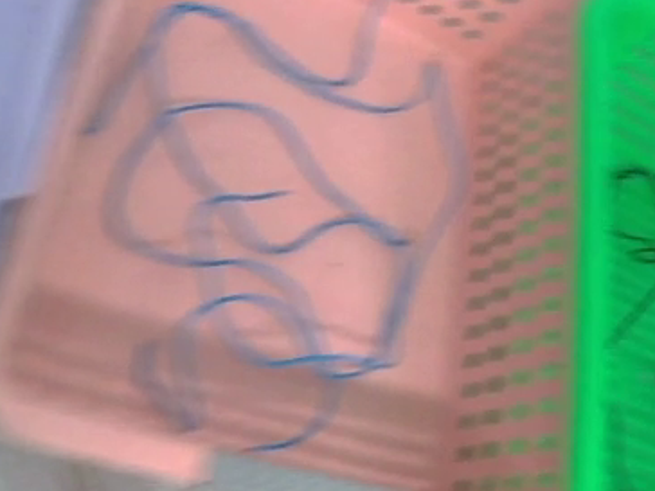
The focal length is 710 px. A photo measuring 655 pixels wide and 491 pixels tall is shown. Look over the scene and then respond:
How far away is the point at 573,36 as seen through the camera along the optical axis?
1.151ft

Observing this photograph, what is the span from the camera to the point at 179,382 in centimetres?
28.0

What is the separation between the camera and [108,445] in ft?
0.599

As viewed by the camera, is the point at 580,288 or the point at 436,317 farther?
the point at 436,317

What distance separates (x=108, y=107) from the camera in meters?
0.307

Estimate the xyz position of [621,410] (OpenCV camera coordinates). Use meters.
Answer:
(0.166, 0.093, 0.388)

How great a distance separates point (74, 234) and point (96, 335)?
0.135 ft

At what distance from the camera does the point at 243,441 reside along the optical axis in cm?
28.4

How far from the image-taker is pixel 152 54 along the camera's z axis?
0.326 metres

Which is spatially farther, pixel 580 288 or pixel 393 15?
pixel 393 15

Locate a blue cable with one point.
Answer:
(269, 198)

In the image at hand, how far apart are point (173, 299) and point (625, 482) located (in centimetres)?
26.1

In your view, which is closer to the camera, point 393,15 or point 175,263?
point 175,263

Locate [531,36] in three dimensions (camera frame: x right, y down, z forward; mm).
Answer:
(110, -111, 385)

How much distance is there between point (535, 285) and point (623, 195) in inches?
7.20

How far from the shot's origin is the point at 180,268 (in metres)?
0.297

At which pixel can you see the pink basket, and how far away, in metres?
(511, 189), 0.355 metres

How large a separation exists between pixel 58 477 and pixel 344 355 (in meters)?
0.131

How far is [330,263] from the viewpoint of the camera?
335 mm
